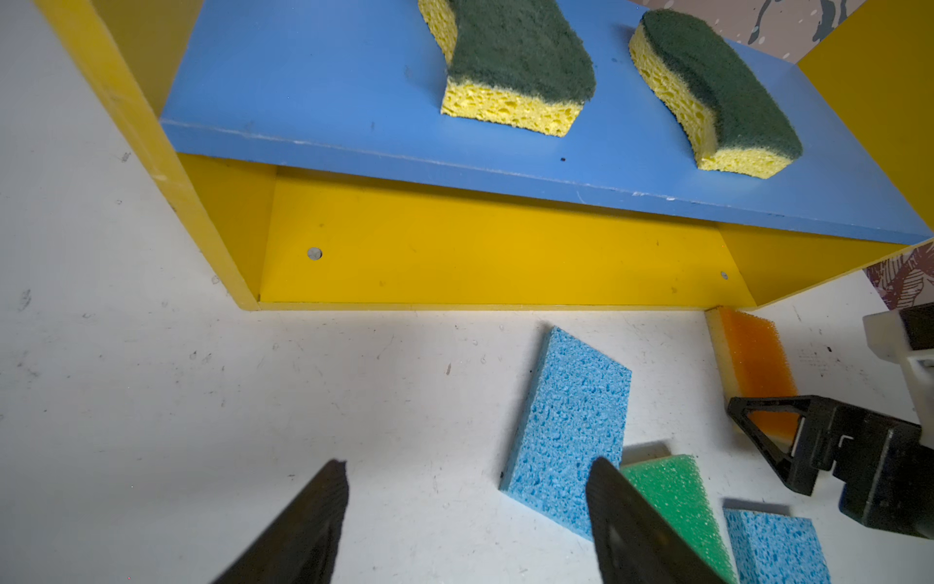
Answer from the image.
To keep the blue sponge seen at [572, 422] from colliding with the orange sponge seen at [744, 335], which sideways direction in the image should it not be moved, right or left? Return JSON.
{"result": "right"}
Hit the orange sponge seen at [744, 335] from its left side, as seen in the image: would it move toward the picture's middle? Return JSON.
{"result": "no"}
